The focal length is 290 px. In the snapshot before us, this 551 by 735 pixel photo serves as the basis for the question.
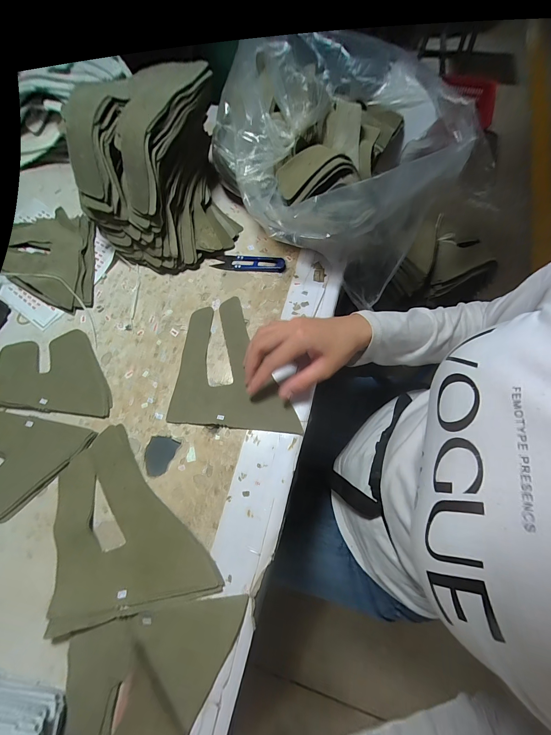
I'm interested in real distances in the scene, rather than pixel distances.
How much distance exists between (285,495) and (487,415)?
193 millimetres

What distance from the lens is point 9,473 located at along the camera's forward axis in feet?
1.023

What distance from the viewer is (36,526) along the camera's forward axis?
0.296 m

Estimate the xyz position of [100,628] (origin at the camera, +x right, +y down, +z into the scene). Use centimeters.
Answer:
(-15.4, 22.9, 25.7)

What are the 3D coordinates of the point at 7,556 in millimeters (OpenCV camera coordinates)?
(-264, 185, 286)

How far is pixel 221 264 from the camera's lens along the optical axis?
0.407m

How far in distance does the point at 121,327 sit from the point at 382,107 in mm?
451

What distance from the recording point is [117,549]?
28.3 centimetres

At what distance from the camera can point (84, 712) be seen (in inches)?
9.48

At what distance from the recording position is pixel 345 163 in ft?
1.058

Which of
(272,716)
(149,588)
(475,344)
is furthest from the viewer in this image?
(272,716)

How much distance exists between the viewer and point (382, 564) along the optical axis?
1.188 feet

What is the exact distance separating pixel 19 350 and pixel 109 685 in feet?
1.179

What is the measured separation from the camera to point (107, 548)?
284 millimetres

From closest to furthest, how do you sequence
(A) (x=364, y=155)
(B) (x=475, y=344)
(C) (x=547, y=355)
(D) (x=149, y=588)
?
(C) (x=547, y=355)
(B) (x=475, y=344)
(D) (x=149, y=588)
(A) (x=364, y=155)

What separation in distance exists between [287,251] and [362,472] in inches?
12.18

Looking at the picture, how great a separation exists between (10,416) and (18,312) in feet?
0.487

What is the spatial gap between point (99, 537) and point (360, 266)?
0.431 metres

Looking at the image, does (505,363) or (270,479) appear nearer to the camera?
(505,363)

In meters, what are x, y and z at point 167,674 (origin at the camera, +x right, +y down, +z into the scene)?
(-0.092, 0.260, 0.249)

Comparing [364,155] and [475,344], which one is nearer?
[475,344]

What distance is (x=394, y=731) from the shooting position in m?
0.243
